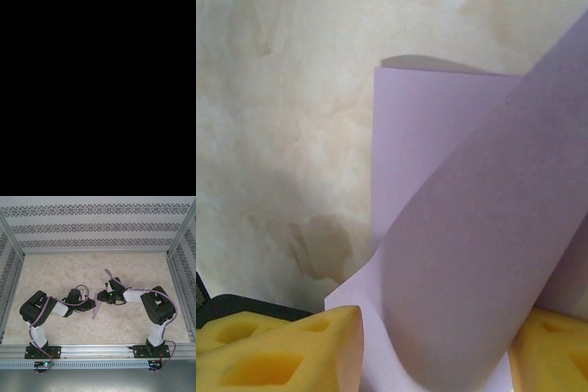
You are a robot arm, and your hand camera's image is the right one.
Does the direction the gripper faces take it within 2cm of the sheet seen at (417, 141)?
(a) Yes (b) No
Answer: b
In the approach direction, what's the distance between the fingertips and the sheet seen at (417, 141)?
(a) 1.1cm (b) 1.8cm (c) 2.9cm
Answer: c
